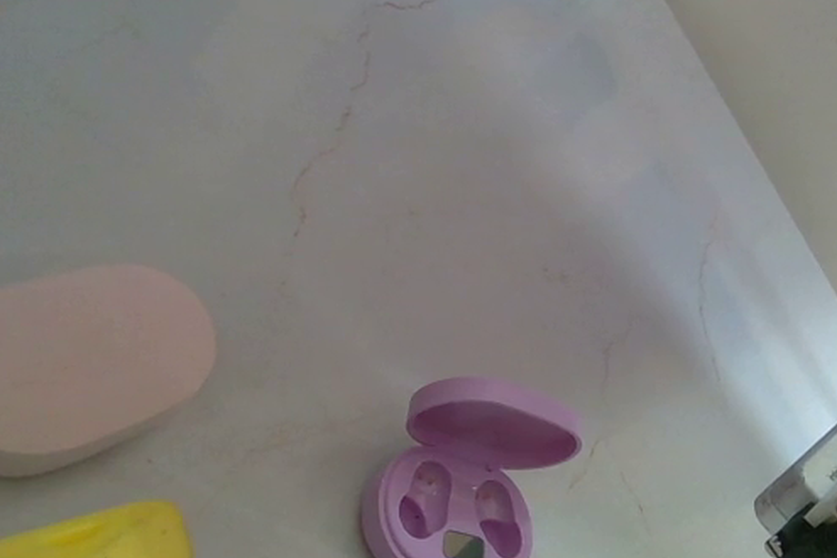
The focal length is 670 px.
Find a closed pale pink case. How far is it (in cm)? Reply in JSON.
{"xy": [78, 366], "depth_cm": 14.5}
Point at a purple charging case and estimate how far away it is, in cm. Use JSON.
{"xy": [462, 492], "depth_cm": 21.0}
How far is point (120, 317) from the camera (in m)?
0.156
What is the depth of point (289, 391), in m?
0.206
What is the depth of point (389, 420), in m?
0.226
